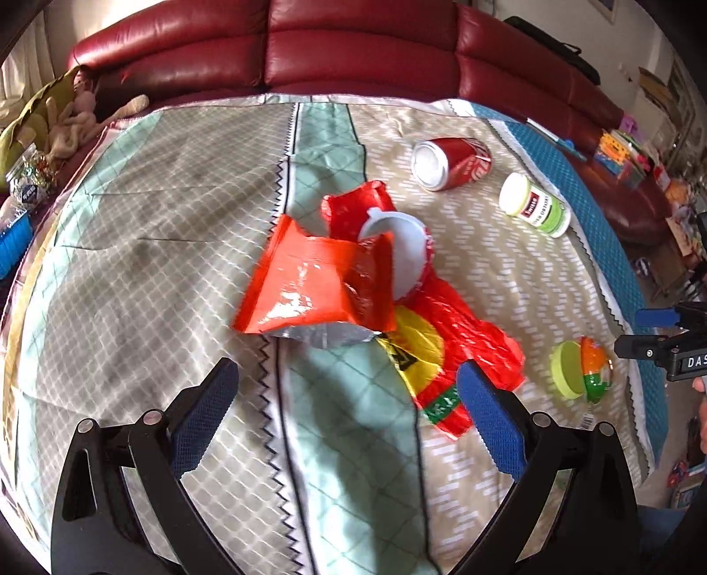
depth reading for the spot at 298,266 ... 14.8cm
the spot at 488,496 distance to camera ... 12.5cm
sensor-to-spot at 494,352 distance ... 16.8cm
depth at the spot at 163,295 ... 18.5cm
